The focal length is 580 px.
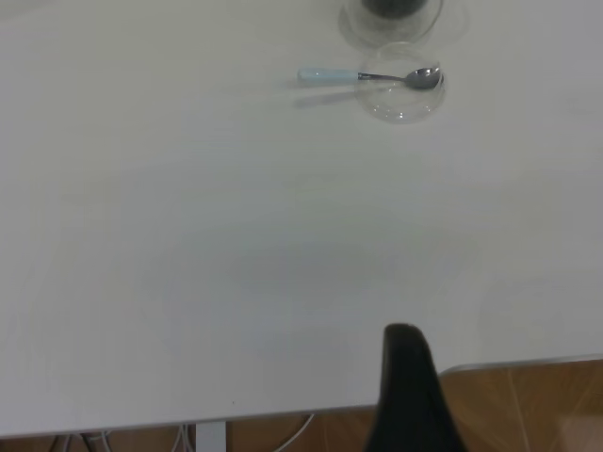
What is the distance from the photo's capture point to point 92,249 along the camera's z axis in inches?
19.93

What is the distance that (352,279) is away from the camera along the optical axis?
0.490 metres

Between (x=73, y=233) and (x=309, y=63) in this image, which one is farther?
(x=309, y=63)

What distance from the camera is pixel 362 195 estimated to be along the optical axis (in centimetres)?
52.3

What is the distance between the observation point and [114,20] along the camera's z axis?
2.023ft

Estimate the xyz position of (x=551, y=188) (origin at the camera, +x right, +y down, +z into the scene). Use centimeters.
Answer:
(21.8, -3.9, 52.1)

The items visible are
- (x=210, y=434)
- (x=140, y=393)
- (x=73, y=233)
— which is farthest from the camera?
(x=210, y=434)

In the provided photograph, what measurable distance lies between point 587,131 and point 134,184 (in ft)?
1.390

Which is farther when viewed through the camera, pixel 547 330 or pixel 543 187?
pixel 543 187

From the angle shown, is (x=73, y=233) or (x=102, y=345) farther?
(x=73, y=233)

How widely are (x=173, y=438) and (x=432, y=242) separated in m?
0.788

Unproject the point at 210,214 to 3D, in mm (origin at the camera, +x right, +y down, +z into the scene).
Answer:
(-88, -17, 518)

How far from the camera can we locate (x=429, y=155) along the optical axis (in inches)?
21.20

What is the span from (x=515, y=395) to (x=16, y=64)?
999 mm

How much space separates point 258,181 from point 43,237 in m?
0.195

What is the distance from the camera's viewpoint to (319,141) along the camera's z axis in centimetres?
54.8

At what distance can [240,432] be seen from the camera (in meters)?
1.104

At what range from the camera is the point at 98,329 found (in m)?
0.477

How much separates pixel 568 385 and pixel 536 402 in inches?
2.94

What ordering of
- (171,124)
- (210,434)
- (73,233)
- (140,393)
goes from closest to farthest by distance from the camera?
(140,393) < (73,233) < (171,124) < (210,434)

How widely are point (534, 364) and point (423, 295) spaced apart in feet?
0.331

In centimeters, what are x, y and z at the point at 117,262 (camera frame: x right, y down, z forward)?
(-16.5, 2.6, 50.1)

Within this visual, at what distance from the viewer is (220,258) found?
1.643 feet
